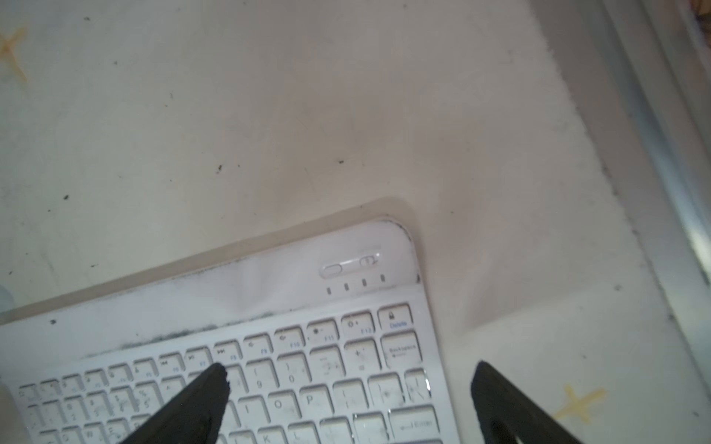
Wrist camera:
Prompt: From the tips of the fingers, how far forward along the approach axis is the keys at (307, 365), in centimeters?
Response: 2.7 cm.

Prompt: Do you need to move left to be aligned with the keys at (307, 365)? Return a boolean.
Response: True

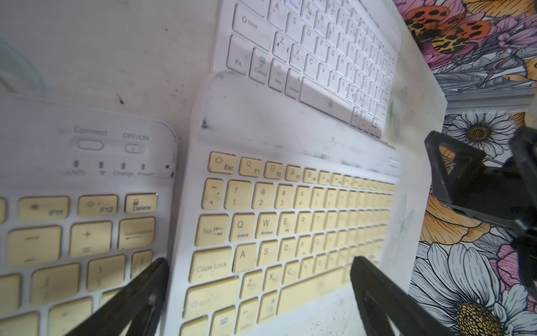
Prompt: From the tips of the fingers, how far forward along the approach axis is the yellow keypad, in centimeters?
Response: 3.4 cm.

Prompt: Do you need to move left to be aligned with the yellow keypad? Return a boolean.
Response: False

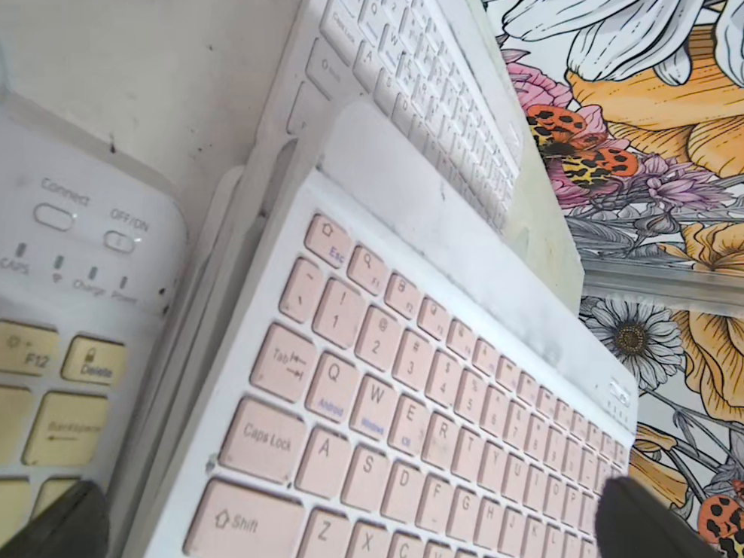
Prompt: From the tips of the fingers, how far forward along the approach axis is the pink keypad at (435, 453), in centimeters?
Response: 6.7 cm.

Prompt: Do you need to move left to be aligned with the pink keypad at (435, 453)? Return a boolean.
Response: False

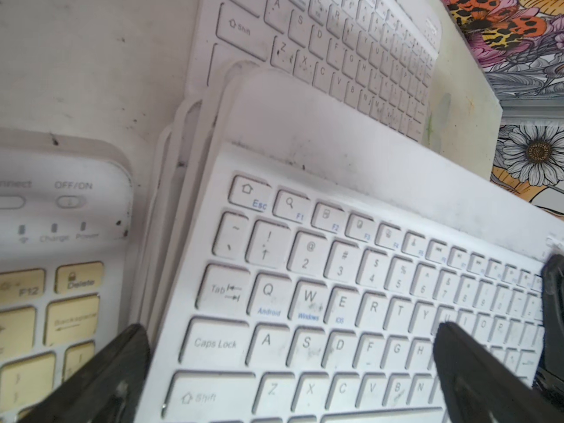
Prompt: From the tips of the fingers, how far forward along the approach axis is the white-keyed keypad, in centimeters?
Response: 2.9 cm.

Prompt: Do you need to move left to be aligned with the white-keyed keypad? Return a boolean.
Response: False

